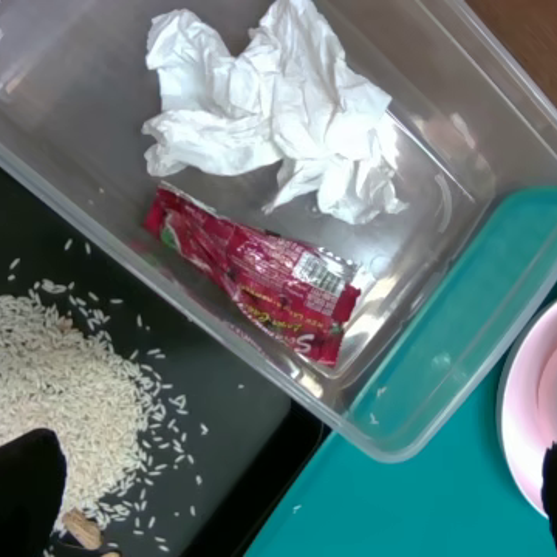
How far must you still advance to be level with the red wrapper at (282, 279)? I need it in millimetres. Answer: 203 mm in the pointing direction.
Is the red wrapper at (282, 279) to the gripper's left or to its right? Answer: The answer is left.
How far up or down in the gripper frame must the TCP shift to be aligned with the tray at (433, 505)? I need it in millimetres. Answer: For the arm to point straight at the tray at (433, 505), its up/down shift in the gripper's own frame is 227 mm down.
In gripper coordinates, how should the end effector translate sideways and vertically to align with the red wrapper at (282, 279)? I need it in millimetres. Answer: Aligning the claw with the red wrapper at (282, 279) in the end effector's frame takes 15 mm to the left and 61 mm down.
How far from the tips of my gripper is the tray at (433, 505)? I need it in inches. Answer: The fingertips are 11.9 in from the tray at (433, 505).
